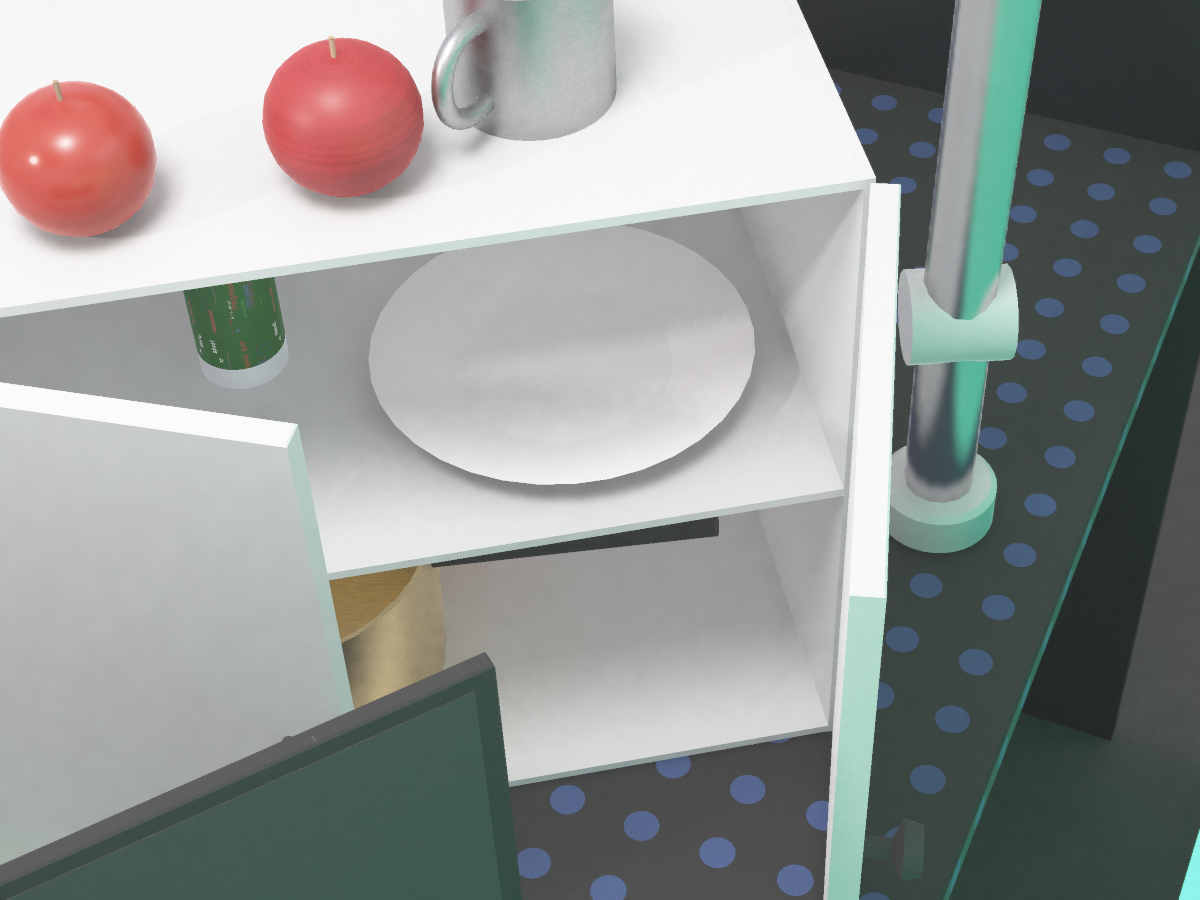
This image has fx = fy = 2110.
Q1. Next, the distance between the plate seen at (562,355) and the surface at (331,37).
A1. 30.9 cm.

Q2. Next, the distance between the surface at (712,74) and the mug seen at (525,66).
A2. 10.9 cm.

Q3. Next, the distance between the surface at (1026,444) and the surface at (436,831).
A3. 74.7 cm.

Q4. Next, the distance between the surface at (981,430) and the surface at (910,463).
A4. 11.9 cm.

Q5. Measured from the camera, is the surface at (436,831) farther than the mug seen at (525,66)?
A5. No.

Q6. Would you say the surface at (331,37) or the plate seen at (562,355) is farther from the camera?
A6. The plate seen at (562,355).

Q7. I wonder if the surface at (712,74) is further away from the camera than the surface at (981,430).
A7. No.

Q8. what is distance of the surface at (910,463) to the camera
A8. 135.2 cm.

